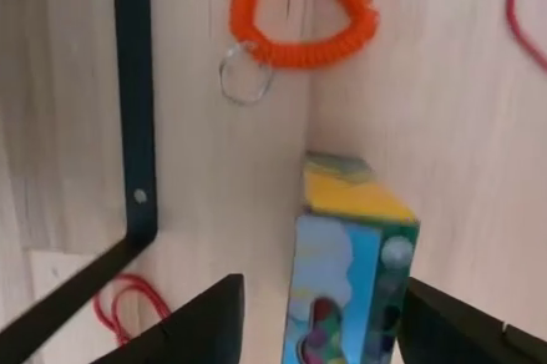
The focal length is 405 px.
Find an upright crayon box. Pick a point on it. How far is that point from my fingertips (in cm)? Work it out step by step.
Where the fingertips would meet: at (321, 296), depth ~ 11.0 cm
Upright crayon box: at (342, 310), depth ~ 9.1 cm
Forward = object depth - fingertip depth = 9.1 - 11.0 = -1.9 cm
Right of the fingertips ~ 0.3 cm
Down from the fingertips ~ 0.0 cm
Distance = sqrt(forward**2 + right**2 + down**2) = sqrt((-1.9)**2 + 0.3**2 + 0.0**2) = 1.9 cm
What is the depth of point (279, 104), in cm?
17.6
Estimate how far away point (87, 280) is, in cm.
14.4
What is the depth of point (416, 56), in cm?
16.7
